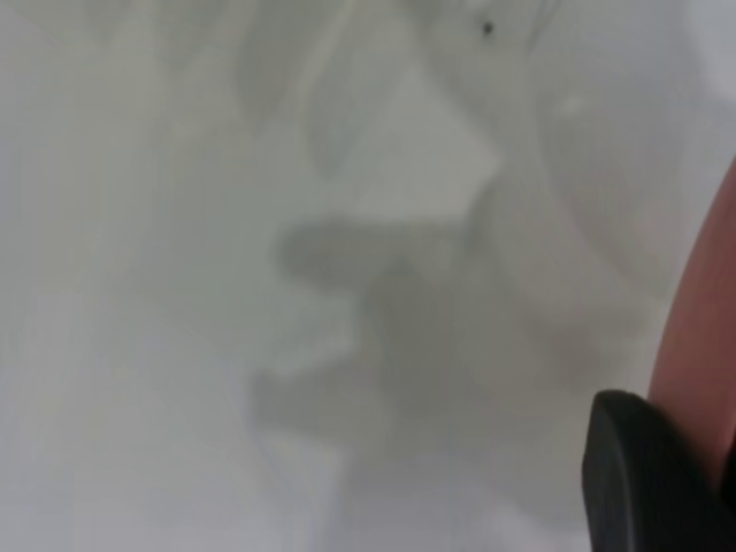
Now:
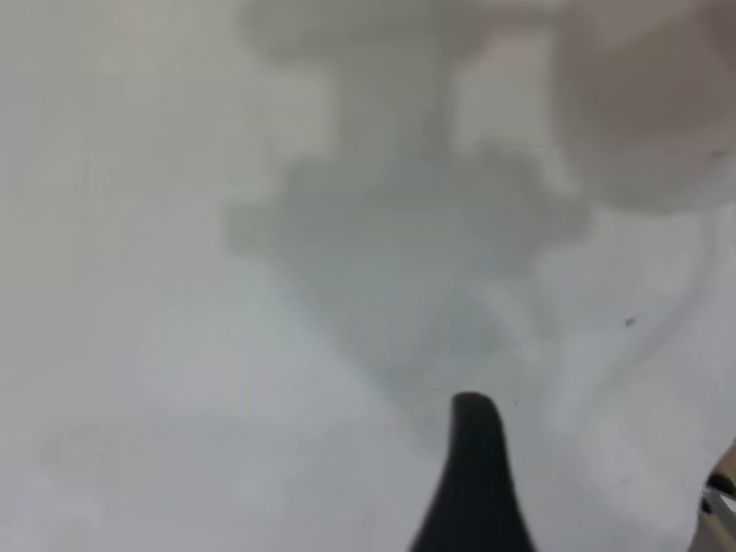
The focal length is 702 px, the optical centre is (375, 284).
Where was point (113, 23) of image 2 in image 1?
[134, 391]
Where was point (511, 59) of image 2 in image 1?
[471, 336]
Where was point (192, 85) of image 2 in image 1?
[207, 424]
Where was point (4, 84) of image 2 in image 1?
[48, 463]
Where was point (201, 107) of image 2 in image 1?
[218, 440]
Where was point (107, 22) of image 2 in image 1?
[129, 391]
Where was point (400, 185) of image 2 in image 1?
[406, 464]
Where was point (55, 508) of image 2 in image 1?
out of view
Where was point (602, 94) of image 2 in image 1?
[559, 345]
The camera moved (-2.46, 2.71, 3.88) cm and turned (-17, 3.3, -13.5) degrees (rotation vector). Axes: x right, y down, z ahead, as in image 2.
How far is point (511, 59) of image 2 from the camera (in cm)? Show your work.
In image 1: (471, 336)
Lens distortion: small
With the camera's turn undone = (471, 336) rotated by (17, -3.3, 13.5) degrees = (441, 144)
Shift in y = 144 - 59 = 85 px
Pixels from centre = 144 - 284 = -140 px
Depth = (focal length * move down - pixels from centre * move ahead) / shift = (702 * 2.71 - (-140) * 3.88) / 85 = (1902.42 - (-543.2)) / 85 = 2445.62 / 85 = 28.8 cm
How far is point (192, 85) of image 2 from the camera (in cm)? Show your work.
In image 1: (207, 424)
Lens distortion: small
With the camera's turn undone = (207, 424) rotated by (17, -3.3, 13.5) degrees = (161, 168)
Shift in y = 168 - 85 = 83 px
Pixels from centre = 168 - 284 = -116 px
Depth = (focal length * move down - pixels from centre * move ahead) / shift = (702 * 2.71 - (-116) * 3.88) / 83 = (1902.42 - (-450.08)) / 83 = 2352.5 / 83 = 28.3 cm
